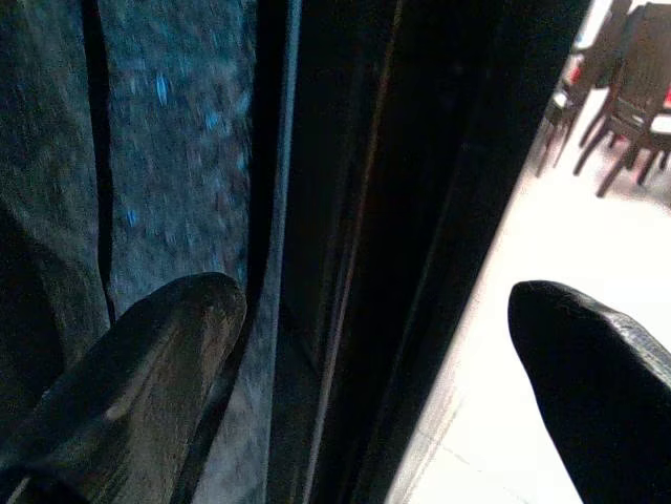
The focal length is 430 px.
Straight-line distance, the surface at (152, 248) to the surface at (99, 372): 6.1 cm.
The surface at (152, 248) sits 11.6 cm from the camera.
In camera coordinates, the surface at (544, 401) has a depth of 8.5 cm.
In camera coordinates, the surface at (208, 164) has a depth of 10.1 cm.
Of the surface at (668, 471) and the surface at (299, 191), the one sitting further away is the surface at (299, 191).
Measured from the camera, the surface at (99, 372) is 6.1 cm away.
From where the picture was taken, the surface at (529, 350) is about 9.2 cm away.
